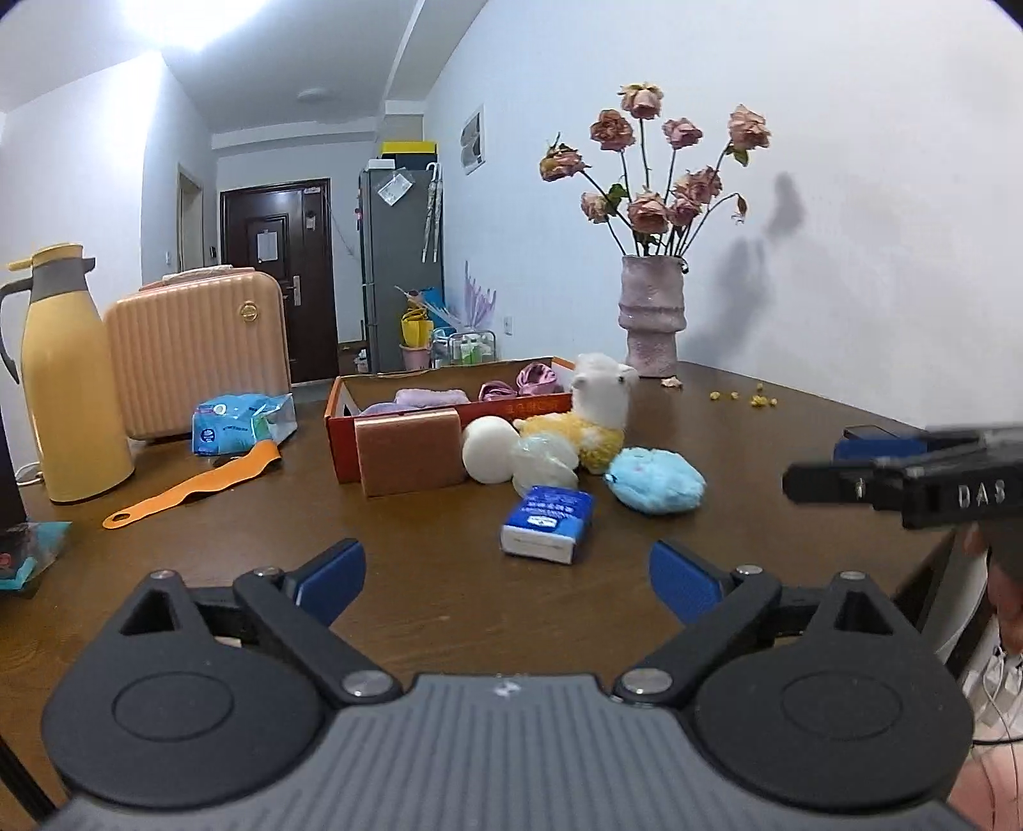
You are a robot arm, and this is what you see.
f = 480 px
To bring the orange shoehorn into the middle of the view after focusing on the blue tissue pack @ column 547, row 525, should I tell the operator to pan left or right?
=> left
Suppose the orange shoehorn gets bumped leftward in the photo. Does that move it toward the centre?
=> no
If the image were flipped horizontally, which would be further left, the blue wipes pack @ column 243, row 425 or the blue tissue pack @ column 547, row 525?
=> the blue tissue pack
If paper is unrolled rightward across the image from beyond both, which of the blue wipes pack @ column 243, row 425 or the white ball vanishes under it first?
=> the blue wipes pack
